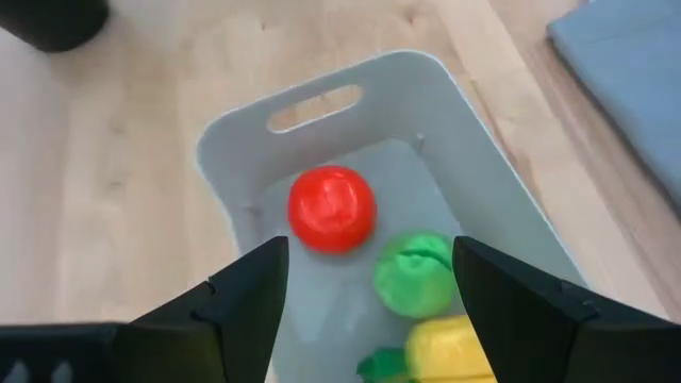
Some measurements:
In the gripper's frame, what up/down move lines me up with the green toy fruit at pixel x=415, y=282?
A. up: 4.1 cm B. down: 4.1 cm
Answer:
B
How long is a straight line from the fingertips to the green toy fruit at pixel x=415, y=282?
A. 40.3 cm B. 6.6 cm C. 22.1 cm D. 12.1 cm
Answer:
B
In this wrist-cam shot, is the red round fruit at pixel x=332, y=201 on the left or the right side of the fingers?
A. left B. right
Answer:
A
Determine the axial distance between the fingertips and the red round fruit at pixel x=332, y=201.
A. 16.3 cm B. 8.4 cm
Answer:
B
